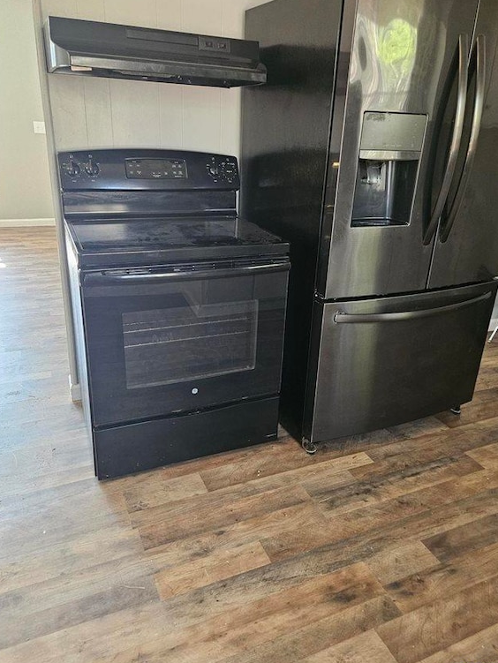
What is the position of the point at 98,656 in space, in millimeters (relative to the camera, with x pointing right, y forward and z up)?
(-380, 1331, -822)

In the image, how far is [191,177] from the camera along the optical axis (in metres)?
2.15

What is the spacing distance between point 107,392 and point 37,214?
197 inches

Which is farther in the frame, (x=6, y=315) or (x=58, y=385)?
(x=6, y=315)

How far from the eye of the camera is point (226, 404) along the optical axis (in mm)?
2031

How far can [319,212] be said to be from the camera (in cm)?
182

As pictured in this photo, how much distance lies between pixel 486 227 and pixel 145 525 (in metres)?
1.72

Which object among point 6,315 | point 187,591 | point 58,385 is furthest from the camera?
point 6,315

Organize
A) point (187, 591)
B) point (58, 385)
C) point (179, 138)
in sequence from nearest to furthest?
point (187, 591)
point (179, 138)
point (58, 385)

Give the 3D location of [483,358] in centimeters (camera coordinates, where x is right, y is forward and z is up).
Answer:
(142, 309, -17)

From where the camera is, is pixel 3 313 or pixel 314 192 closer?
pixel 314 192

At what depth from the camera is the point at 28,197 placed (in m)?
5.96

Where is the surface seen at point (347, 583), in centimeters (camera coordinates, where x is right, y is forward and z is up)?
(30, 156, -76)

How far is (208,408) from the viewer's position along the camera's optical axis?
2000 mm

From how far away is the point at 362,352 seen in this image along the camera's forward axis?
2.01 metres

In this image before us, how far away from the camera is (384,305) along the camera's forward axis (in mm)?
1959

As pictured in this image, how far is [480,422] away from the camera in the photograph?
244 centimetres

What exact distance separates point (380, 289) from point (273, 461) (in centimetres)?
81

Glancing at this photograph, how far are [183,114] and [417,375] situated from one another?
149 cm

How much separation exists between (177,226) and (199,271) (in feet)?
1.09

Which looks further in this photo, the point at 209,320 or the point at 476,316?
the point at 476,316

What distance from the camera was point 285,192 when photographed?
6.67ft

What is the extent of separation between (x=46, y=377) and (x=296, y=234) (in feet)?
5.00
